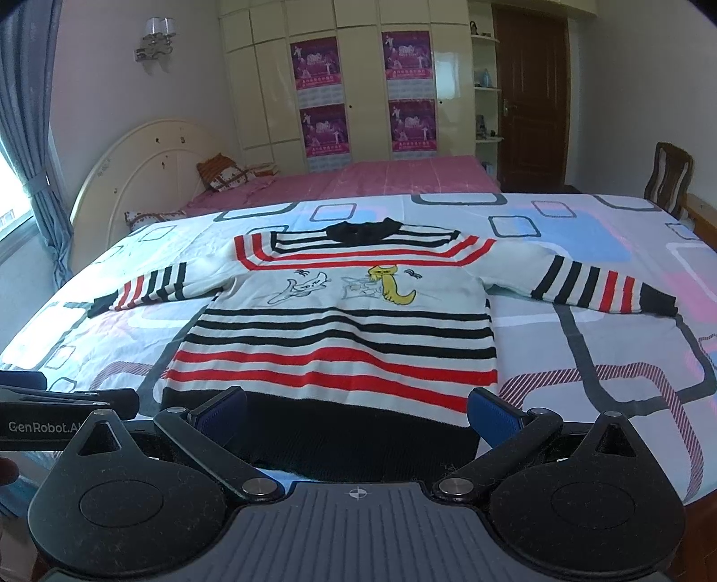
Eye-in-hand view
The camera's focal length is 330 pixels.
Operator: How far does the spot at pixel 418,323 lie from the point of view of this shot, in mm? Return JSON.
Robot: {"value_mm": 411}
Operator: depth from camera for the spot at pixel 394,317
(Unit: mm) Return JSON.
Robot: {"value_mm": 427}
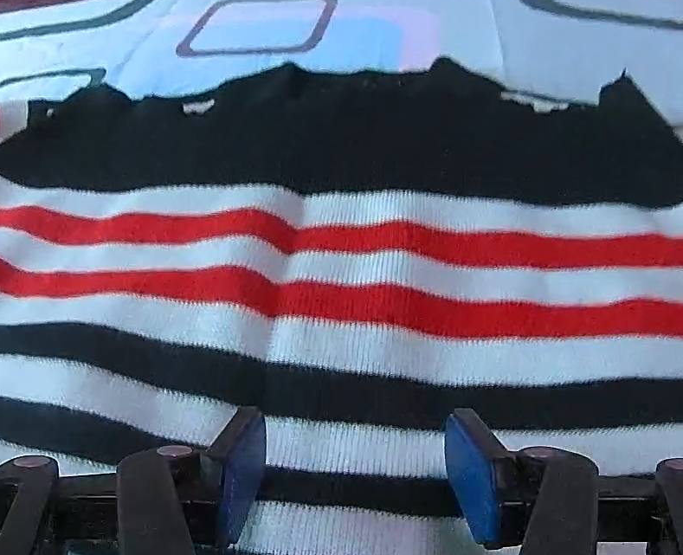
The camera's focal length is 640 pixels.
Operator: How far does the spot at pixel 608,30 lie from the point of view of this shot, in mm? Return JSON.
Robot: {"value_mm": 415}
Operator: depth from camera for the spot at pixel 608,71
(Unit: mm) Return JSON.
Robot: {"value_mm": 368}
